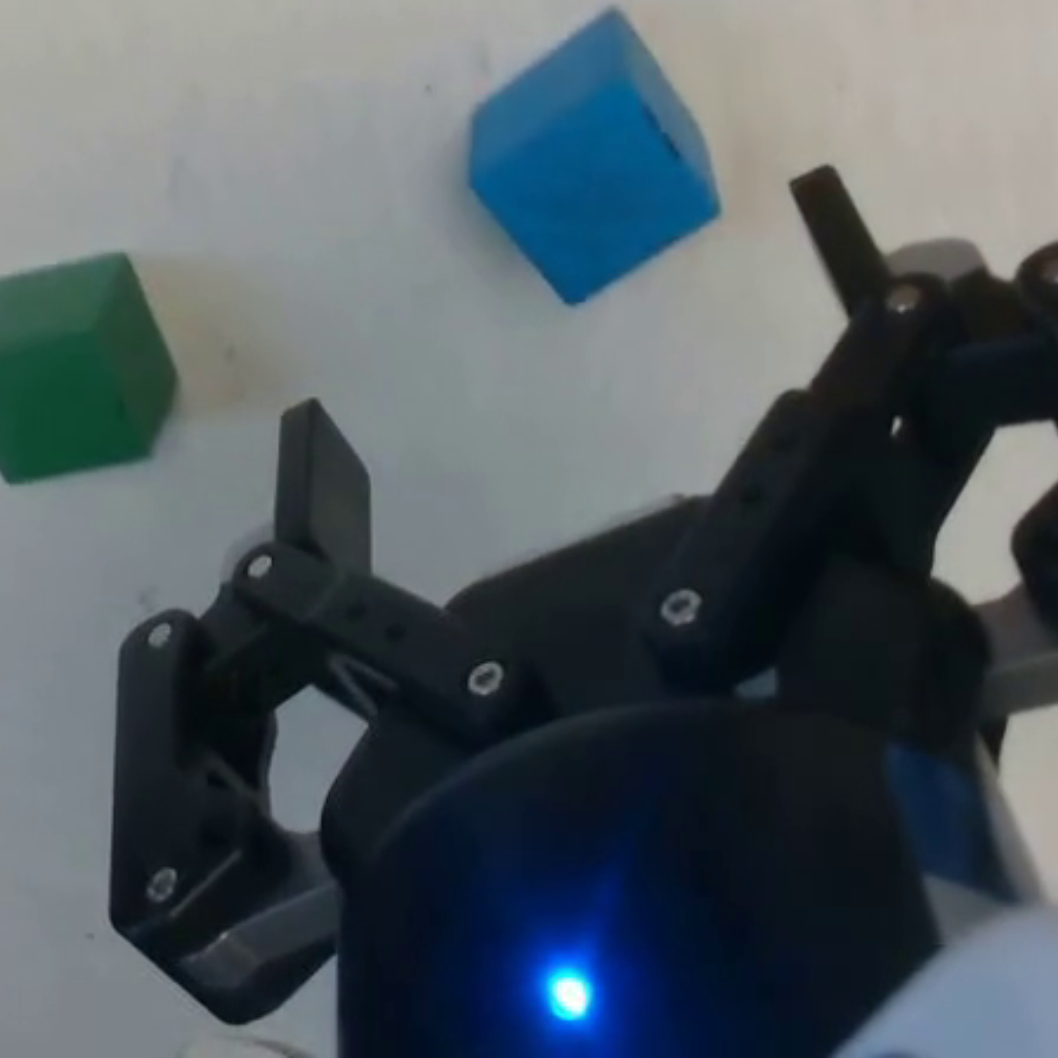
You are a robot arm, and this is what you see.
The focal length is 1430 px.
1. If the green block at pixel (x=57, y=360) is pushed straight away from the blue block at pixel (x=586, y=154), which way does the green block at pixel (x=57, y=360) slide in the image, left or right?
Left
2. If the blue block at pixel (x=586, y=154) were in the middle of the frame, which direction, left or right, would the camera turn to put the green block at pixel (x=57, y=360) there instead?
Left
